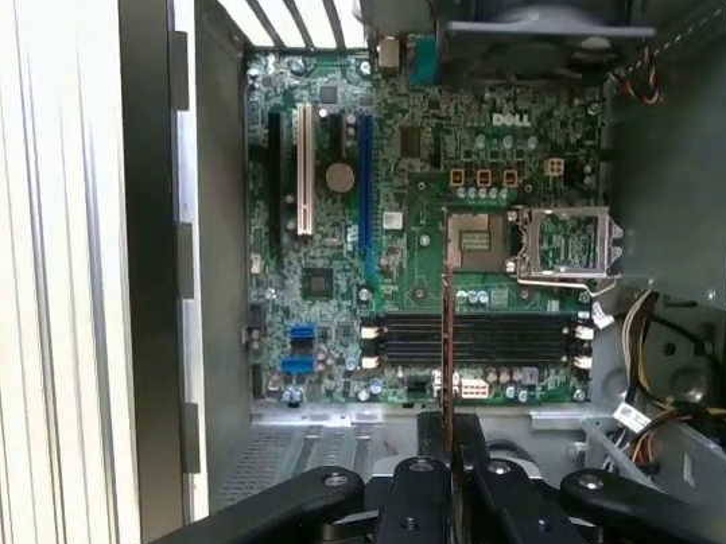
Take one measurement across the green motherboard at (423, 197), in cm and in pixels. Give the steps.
Real size ≈ 22.7 cm
Endpoints: (422, 403), (425, 83)
Size in pixels = √((425 − 422)² + (403 − 83)²) = 320 px
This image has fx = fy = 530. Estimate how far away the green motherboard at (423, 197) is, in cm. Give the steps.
Distance from the camera = focal length × real size ÷ size in pixels = 530 × 22.7 ÷ 320 = 37.6 cm
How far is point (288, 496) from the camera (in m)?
0.102
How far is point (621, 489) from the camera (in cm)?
10.4
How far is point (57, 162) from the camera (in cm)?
37.1
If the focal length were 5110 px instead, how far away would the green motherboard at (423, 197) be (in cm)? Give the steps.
Distance from the camera = focal length × real size ÷ size in pixels = 5110 × 22.7 ÷ 320 = 362.5 cm
